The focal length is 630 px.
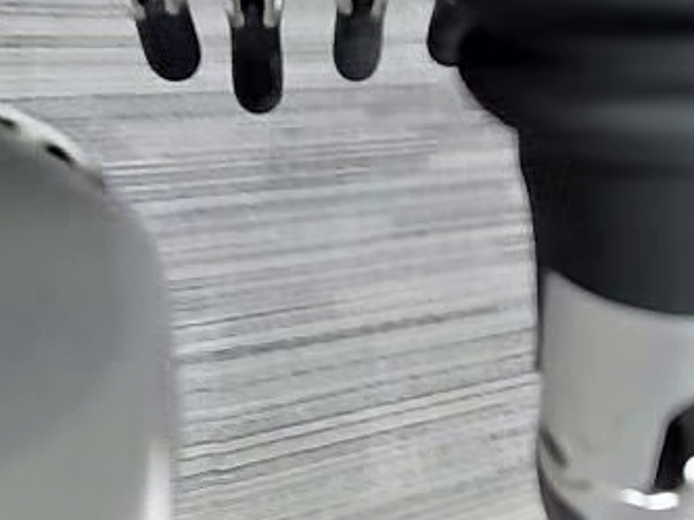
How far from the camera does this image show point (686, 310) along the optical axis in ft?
0.188

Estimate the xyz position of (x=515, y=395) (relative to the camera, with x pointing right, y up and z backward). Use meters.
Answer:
(0.185, -0.146, -0.714)

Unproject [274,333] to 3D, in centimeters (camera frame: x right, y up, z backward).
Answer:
(-6.7, -6.8, -60.2)

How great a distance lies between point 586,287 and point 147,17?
0.127m

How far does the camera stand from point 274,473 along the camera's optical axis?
60.3 cm

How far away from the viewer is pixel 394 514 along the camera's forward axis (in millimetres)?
653

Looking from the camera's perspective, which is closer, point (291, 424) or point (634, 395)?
point (634, 395)

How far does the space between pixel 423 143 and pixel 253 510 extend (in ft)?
1.311

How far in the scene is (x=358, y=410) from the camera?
2.091 ft

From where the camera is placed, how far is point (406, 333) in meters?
0.660

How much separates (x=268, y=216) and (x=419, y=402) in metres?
0.248

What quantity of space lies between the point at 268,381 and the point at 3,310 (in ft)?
1.485

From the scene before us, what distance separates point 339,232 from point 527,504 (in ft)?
1.201

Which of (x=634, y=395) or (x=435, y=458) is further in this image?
(x=435, y=458)

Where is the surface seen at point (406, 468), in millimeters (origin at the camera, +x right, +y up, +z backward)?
(61, -209, -659)

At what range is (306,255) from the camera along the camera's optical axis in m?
0.616

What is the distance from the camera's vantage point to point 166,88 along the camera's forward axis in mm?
562

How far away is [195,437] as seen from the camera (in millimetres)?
573

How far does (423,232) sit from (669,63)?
24.44 inches

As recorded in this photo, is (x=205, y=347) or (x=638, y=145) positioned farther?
(x=205, y=347)

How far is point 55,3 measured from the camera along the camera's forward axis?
52.6 cm
